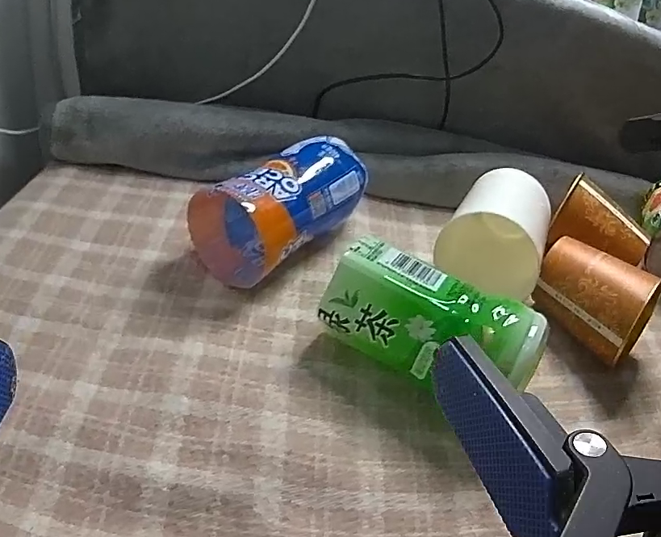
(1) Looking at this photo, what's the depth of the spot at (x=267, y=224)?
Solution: 27.2 cm
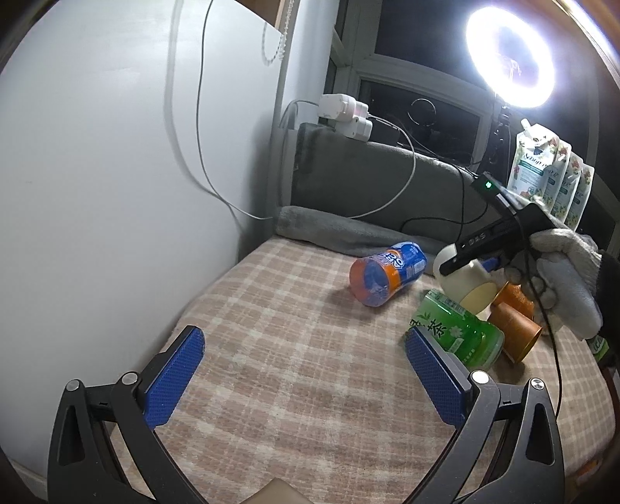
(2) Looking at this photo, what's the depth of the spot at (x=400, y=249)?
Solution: 32.0 cm
